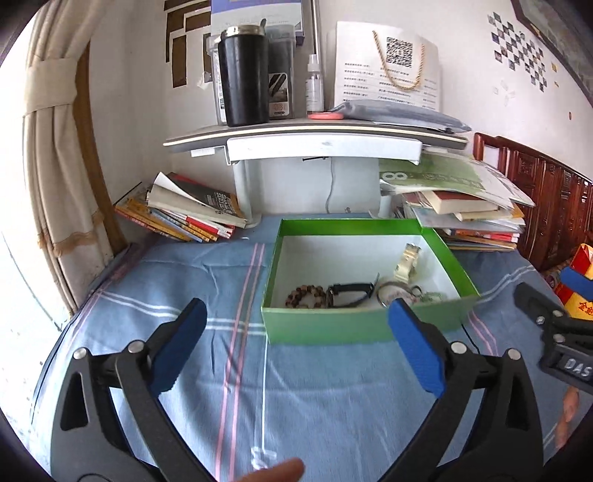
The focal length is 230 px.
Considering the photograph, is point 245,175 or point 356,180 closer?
point 245,175

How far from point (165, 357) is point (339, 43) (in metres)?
0.49

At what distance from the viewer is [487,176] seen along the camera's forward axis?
0.33 m

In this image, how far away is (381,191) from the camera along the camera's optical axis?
13.11 inches

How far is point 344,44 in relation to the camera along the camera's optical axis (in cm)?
30.8

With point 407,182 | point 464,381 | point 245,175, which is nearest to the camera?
point 464,381

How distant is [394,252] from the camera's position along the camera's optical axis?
1.320ft

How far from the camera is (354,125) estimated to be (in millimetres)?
251

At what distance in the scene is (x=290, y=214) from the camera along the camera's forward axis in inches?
24.30

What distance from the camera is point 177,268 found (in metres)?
0.40

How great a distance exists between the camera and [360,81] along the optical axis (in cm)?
34.3

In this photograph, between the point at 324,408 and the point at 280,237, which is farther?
the point at 280,237

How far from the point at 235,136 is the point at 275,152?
0.182 ft

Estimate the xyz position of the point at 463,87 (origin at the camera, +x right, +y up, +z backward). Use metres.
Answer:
(0.474, 0.420, -0.411)

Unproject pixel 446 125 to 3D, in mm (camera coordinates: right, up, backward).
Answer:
(229, 167, -262)

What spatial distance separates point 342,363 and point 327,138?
0.879ft

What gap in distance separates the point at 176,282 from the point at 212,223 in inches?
5.85
